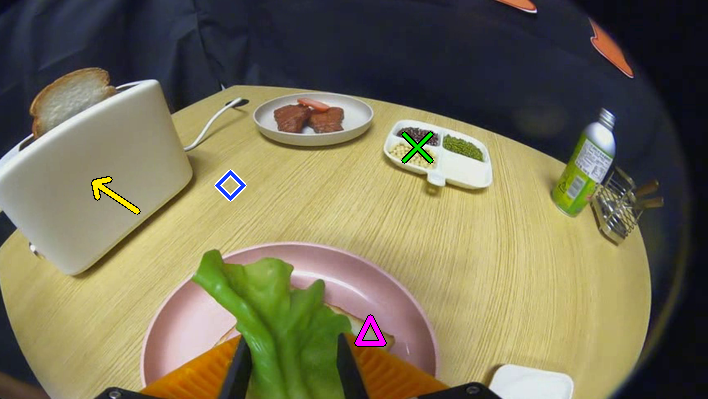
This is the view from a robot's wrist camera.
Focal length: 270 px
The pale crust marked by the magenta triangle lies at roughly 0.161 m from the camera.
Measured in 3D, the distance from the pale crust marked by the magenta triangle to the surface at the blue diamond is 0.250 m.
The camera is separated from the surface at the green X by 0.379 m.
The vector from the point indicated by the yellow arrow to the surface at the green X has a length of 0.396 m.
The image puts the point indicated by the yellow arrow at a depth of 0.162 m.
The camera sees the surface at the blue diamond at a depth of 0.306 m.
